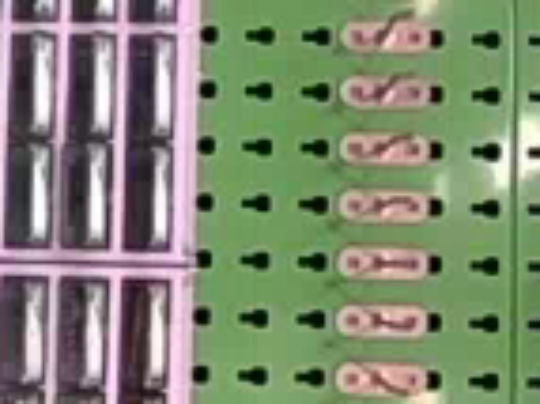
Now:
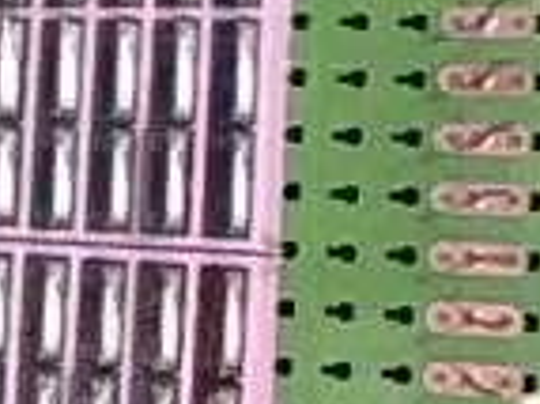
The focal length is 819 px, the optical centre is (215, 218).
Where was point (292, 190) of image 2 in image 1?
[205, 201]
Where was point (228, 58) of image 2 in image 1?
[146, 73]
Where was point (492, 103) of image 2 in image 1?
[392, 114]
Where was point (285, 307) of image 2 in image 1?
[201, 316]
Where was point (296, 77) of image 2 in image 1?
[206, 89]
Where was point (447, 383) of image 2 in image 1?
[358, 383]
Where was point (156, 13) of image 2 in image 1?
[72, 27]
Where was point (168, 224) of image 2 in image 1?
[89, 239]
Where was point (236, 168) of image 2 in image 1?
[156, 182]
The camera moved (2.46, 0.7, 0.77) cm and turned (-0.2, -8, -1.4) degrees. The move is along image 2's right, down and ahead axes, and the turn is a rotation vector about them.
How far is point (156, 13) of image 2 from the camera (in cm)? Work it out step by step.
In image 1: (72, 27)
Lens distortion: small
With the camera's turn undone = (72, 27) rotated by (0.2, 8, 1.4) degrees = (192, 25)
Shift in x = 192 − 156 = 36 px
Pixels from centre = 192 − 215 = -23 px
Depth = (focal length × move right − pixels from centre × move ahead) / shift = (819 × 2.46 − (-23) × 0.77) / 36 = (2014.74 − (-17.71)) / 36 = 2032.45 / 36 = 56.5 cm
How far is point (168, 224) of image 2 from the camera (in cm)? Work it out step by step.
In image 1: (89, 239)
Lens distortion: small
With the camera's turn undone = (89, 239) rotated by (0.2, 8, 1.4) degrees = (204, 234)
Shift in x = 204 − 168 = 36 px
Pixels from centre = 204 − 215 = -11 px
Depth = (focal length × move right − pixels from centre × move ahead) / shift = (819 × 2.46 − (-11) × 0.77) / 36 = (2014.74 − (-8.47)) / 36 = 2023.21 / 36 = 56.2 cm
